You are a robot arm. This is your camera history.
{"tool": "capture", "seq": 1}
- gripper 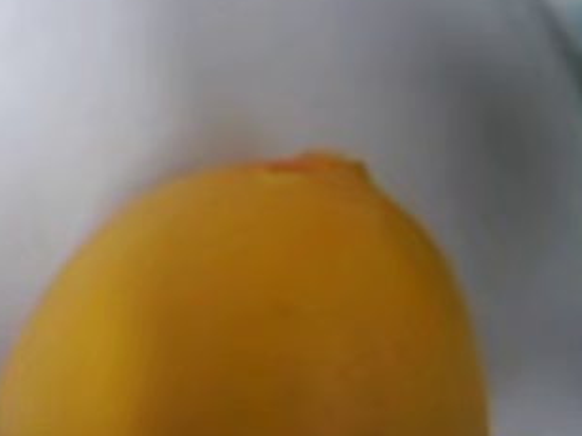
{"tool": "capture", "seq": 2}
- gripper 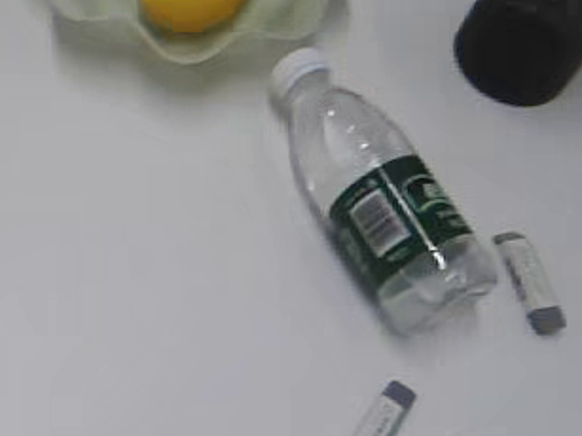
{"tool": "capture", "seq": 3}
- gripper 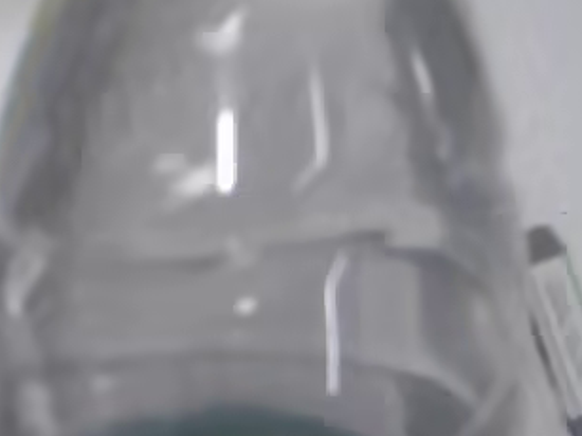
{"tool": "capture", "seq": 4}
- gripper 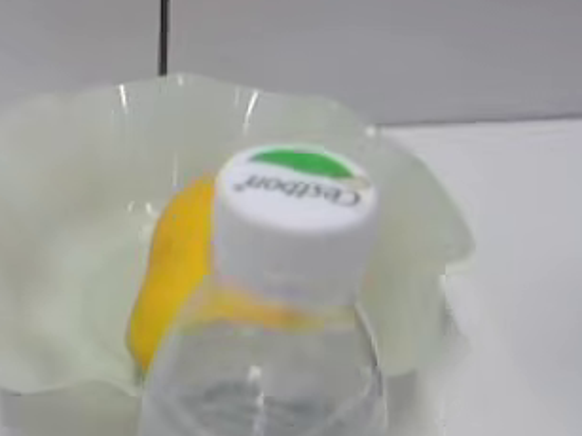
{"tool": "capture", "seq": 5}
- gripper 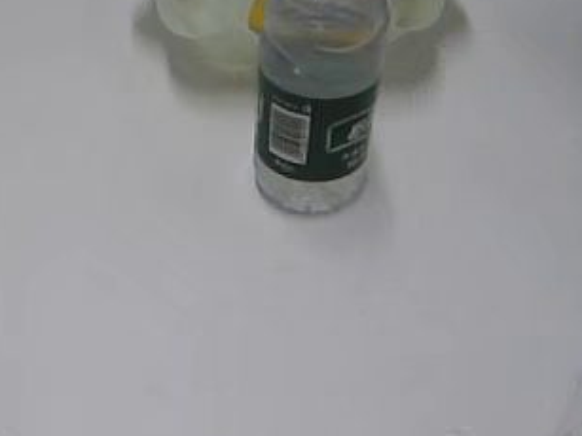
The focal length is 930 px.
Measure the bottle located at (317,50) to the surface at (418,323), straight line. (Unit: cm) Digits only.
13.3
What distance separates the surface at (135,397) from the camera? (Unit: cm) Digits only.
40.0
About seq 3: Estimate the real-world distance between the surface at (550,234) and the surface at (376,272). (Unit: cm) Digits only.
5.0
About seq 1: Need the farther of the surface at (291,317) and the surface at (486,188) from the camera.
surface at (486,188)
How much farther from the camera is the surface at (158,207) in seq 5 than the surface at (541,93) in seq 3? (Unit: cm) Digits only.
20.2
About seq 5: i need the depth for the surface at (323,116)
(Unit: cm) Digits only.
43.5
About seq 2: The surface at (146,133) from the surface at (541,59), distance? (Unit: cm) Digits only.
23.8
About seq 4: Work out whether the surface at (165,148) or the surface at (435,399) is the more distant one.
surface at (165,148)
